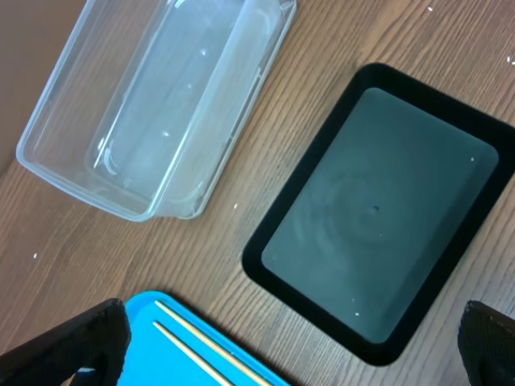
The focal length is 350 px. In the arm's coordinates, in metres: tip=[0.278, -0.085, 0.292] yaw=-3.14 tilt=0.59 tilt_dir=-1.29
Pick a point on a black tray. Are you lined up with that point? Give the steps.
Black tray: pixel (410, 176)
Spot straight below the gripper: (341, 259)
Error right in the picture ≈ 0.076 m
Error up in the picture ≈ 0.092 m
Picture right, in the arm's axes = (cos(yaw), sin(yaw)) = (cos(-3.14), sin(-3.14)) = (-1.000, -0.002)
Picture up, in the arm's axes = (-sin(yaw), cos(yaw)) = (0.002, -1.000)
Move = error right × picture right + error up × picture up = 0.076 × (-1.000, -0.002) + 0.092 × (0.002, -1.000) = (-0.076, -0.092) m
Goal = tip + move = (0.278, -0.085) + (-0.076, -0.092) = (0.202, -0.177) m
Length of the move = √((-0.076)² + (-0.092)²) = 0.119 m
Lined up (within 0.02 m)? 0.119 ≥ 0.02, so no
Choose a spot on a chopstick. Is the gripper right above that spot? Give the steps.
Chopstick: pixel (220, 350)
Spot straight below the gripper: (341, 259)
Error right in the picture ≈ -0.137 m
Error up in the picture ≈ -0.104 m
Picture right, in the arm's axes = (cos(yaw), sin(yaw)) = (cos(-3.14), sin(-3.14)) = (-1.000, -0.002)
Picture up, in the arm's axes = (-sin(yaw), cos(yaw)) = (0.002, -1.000)
Move = error right × picture right + error up × picture up = -0.137 × (-1.000, -0.002) + (-0.104) × (0.002, -1.000) = (0.137, 0.104) m
Goal = tip + move = (0.278, -0.085) + (0.137, 0.104) = (0.415, 0.019) m
Length of the move = √(0.137² + 0.104²) = 0.172 m
Lined up (within 0.02 m)? 0.172 ≥ 0.02, so no
